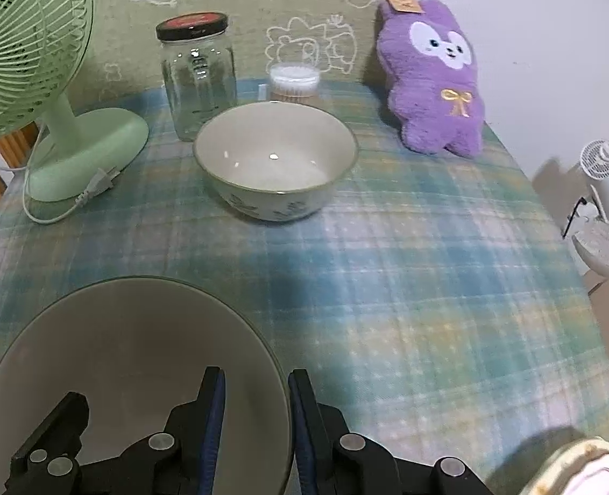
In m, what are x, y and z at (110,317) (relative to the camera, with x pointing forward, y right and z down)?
(0.124, -0.084, 0.029)

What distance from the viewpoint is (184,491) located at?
54mm

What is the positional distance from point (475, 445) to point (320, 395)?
0.126m

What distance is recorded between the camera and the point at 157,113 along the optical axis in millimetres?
389

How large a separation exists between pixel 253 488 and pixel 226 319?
64 mm

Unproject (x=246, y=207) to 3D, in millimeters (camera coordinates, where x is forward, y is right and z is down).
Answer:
(239, -41, -29)

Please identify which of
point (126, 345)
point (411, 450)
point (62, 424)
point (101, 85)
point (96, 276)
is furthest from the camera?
point (101, 85)

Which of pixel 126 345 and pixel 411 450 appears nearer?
pixel 126 345

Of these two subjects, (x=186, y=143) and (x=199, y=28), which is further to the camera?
(x=186, y=143)

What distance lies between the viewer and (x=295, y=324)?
23.2cm

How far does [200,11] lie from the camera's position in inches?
13.37

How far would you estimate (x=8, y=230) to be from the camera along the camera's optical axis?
0.262 metres

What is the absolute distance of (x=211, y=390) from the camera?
0.094 metres

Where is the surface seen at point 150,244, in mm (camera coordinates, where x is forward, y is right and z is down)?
(264, -131, -5)

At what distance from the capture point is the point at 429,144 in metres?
0.364

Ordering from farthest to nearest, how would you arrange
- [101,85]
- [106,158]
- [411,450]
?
[101,85] > [106,158] > [411,450]

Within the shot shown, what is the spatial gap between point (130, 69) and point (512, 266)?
533 mm

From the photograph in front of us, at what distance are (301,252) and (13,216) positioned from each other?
33.3cm

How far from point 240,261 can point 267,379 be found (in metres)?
0.164

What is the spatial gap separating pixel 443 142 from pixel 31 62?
0.417 meters

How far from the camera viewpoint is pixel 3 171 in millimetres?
426

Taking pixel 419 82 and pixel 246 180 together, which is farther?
pixel 419 82

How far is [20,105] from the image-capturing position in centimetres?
18.2
